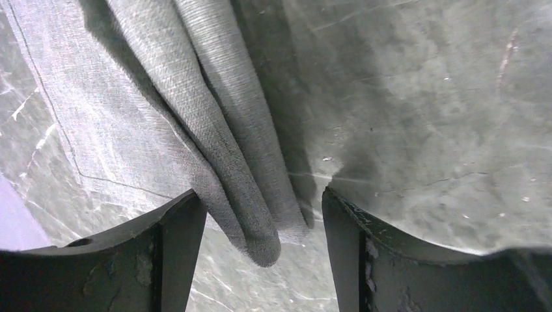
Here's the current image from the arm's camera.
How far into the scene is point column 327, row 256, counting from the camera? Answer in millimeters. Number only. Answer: 172
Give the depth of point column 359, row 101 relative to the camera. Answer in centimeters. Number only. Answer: 12.4
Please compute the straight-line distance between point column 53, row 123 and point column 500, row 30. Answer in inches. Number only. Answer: 13.5
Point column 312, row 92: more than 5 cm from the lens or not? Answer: Yes.
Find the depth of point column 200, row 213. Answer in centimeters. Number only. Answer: 13.4
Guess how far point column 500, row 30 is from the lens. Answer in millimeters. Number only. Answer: 92
